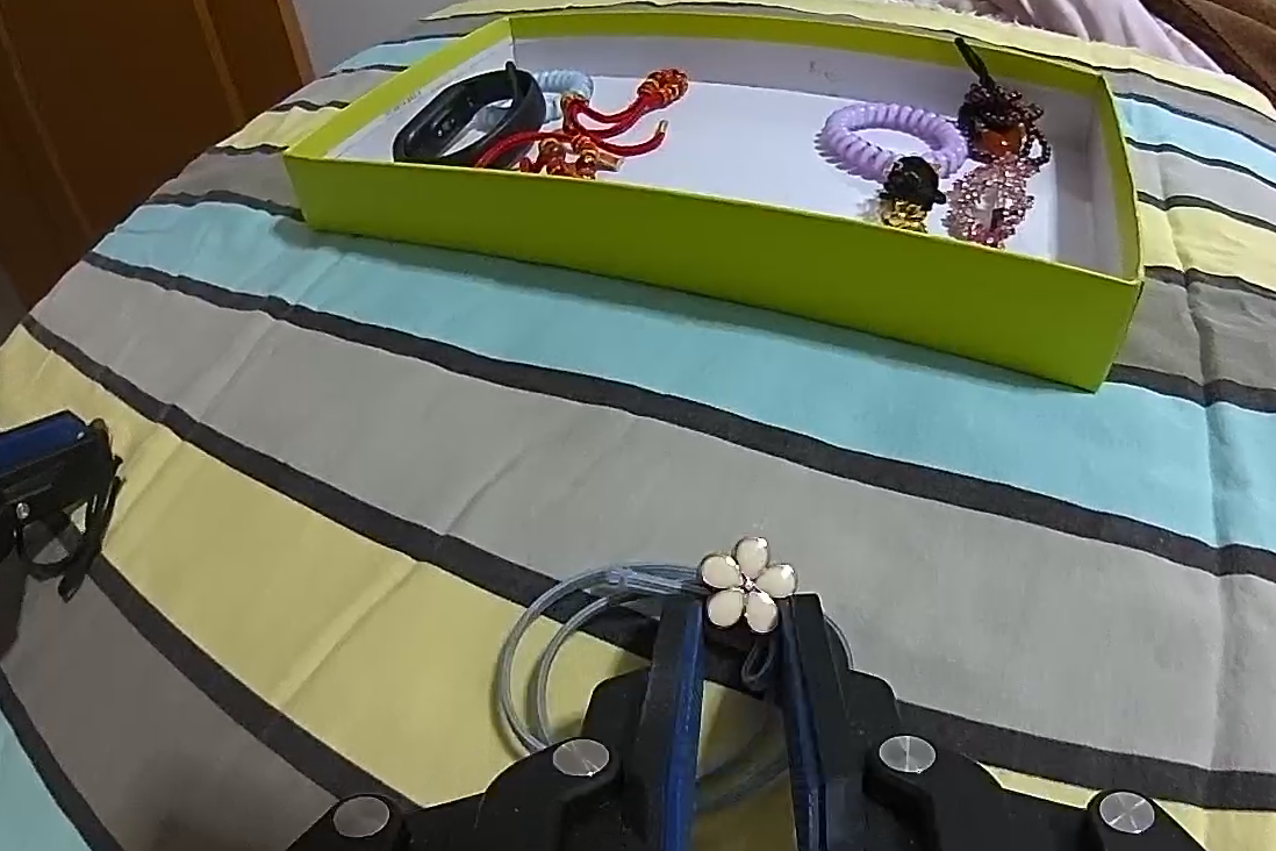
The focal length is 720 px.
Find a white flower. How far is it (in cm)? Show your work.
Location: (748, 590)
Endpoints: (741, 539), (757, 633)
Span in the image = sqrt((757 - 741)**2 + (633 - 539)**2) = 95 px
Physical span ~ 1.7 cm
Depth = focal length * physical span / span in the image = 720 * 1.7 / 95 = 12.9 cm
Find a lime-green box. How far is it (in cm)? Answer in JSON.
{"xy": [1019, 310], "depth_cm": 15.3}
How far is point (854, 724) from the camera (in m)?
0.086
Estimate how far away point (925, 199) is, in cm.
19.8
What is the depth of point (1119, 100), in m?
0.277
